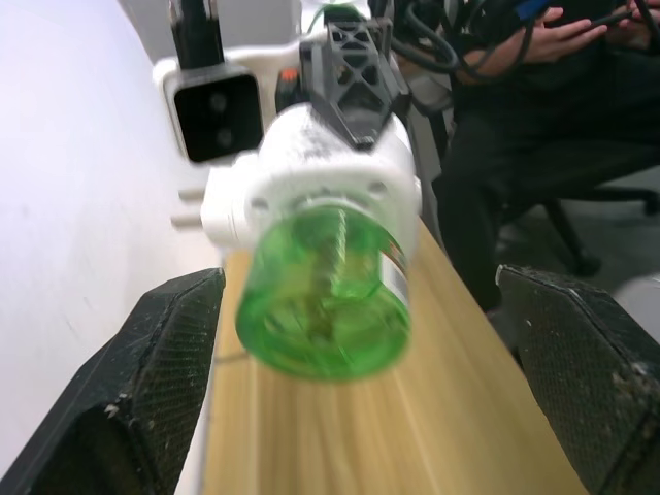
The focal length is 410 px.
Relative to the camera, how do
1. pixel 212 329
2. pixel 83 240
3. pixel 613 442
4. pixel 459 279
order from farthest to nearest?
pixel 459 279 > pixel 83 240 > pixel 212 329 > pixel 613 442

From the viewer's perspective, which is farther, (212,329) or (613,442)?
(212,329)

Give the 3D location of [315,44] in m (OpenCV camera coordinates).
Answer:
(-0.006, -0.081, 0.164)

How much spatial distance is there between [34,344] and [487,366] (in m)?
0.340

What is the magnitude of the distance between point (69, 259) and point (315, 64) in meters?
0.267

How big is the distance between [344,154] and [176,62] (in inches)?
4.48

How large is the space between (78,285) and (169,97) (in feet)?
0.674

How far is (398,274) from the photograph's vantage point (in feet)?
0.334

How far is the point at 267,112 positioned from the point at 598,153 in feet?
3.039

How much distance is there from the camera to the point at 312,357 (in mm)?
103

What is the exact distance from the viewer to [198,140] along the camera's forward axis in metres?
0.194

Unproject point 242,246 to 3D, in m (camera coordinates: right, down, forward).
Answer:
(-0.029, 0.001, 0.135)

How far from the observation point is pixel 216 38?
177 millimetres

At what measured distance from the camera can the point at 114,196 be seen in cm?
40.7

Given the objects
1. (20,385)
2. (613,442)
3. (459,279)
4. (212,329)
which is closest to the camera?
(613,442)

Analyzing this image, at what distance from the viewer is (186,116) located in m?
0.184

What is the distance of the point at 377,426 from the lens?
34.3 centimetres

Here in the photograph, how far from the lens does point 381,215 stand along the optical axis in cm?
12.1

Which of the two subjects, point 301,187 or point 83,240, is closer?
point 301,187

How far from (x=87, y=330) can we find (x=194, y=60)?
22.9cm

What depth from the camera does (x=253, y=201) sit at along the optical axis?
0.122 m

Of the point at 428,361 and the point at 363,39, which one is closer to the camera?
the point at 363,39

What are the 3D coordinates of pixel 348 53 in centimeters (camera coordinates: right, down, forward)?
(0.6, -6.8, 14.5)
